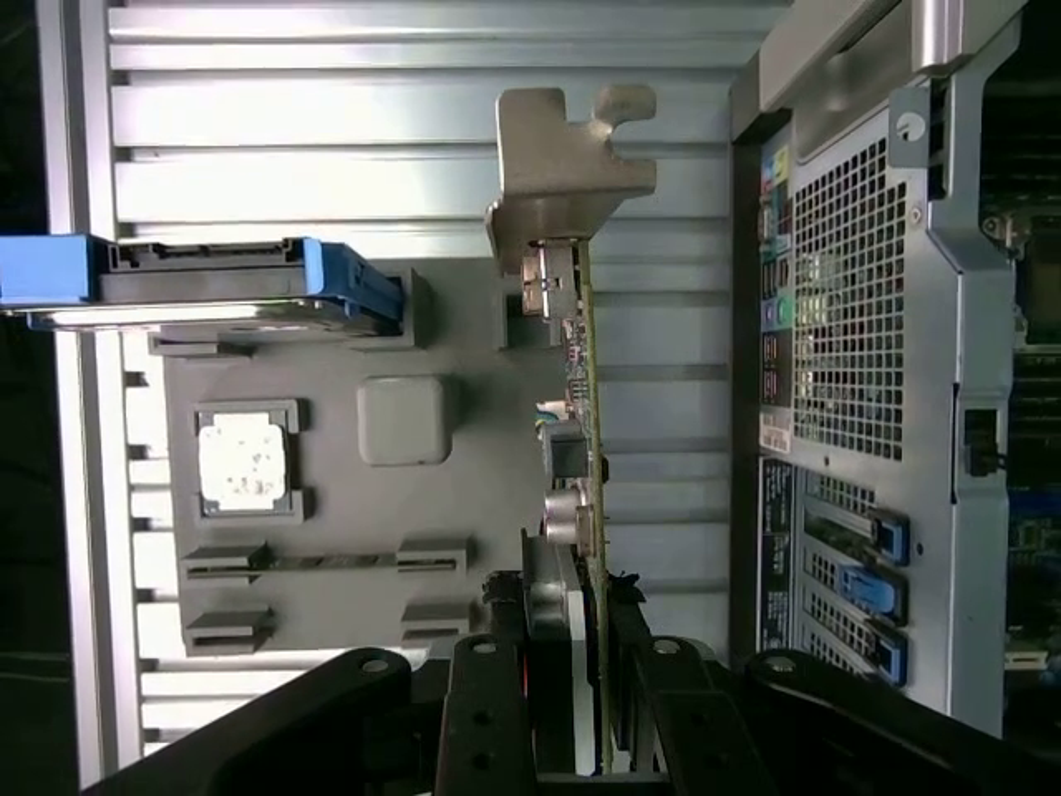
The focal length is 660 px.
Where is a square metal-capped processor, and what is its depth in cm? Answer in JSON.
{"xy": [241, 435], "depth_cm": 32.9}
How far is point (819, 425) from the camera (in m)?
0.27
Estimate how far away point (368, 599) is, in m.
0.35
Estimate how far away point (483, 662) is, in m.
0.10
